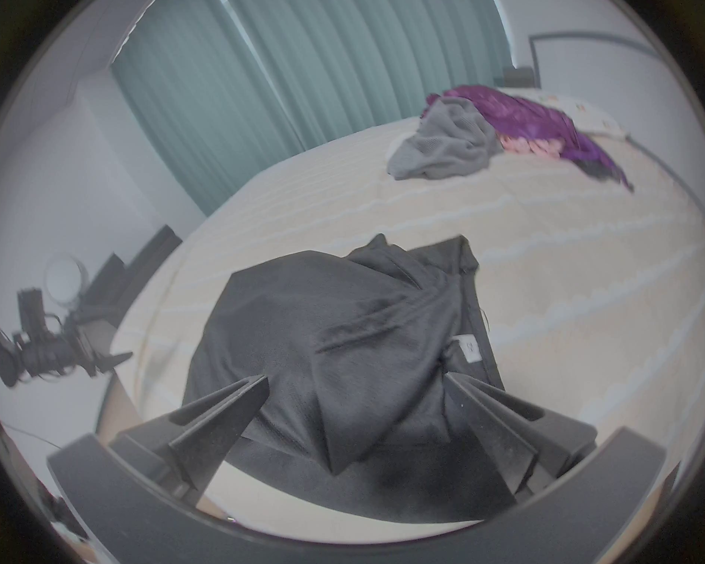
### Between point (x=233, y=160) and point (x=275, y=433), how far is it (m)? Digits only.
2.131

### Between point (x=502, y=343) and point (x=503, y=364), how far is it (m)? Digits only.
0.015

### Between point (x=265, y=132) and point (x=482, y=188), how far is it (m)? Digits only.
1.744

